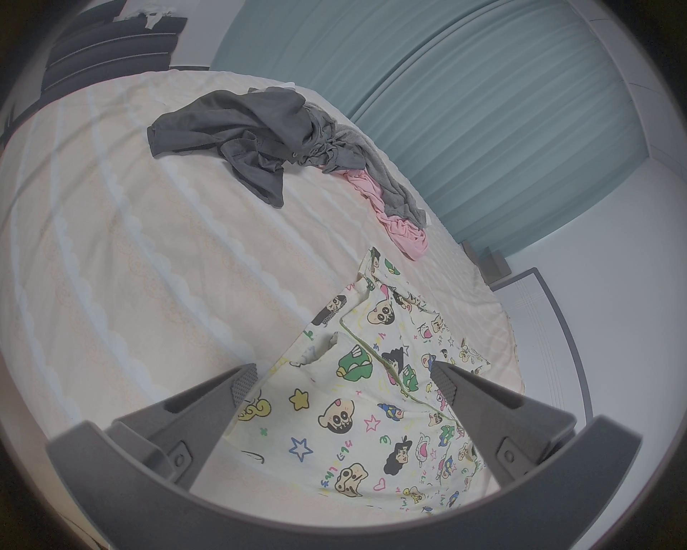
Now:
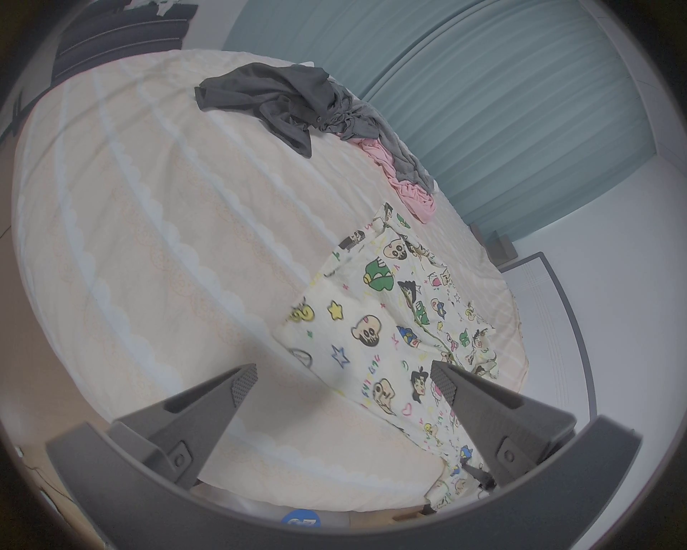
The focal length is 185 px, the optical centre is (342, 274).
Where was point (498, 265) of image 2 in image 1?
[491, 282]
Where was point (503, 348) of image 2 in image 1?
[498, 378]
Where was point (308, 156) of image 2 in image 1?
[279, 205]
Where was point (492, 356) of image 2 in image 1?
hidden
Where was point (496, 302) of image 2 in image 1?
[491, 329]
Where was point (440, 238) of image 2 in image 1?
[432, 272]
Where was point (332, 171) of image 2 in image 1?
[309, 219]
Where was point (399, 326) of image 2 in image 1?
[381, 403]
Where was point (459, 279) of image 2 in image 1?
[453, 315]
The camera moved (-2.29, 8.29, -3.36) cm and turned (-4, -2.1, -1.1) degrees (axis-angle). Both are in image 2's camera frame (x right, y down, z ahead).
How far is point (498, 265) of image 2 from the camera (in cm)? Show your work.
In image 1: (491, 282)
Lens distortion: too large to triangulate
Depth: about 128.1 cm
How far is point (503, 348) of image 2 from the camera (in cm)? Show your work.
In image 1: (498, 378)
Lens distortion: too large to triangulate
Depth: about 55.2 cm
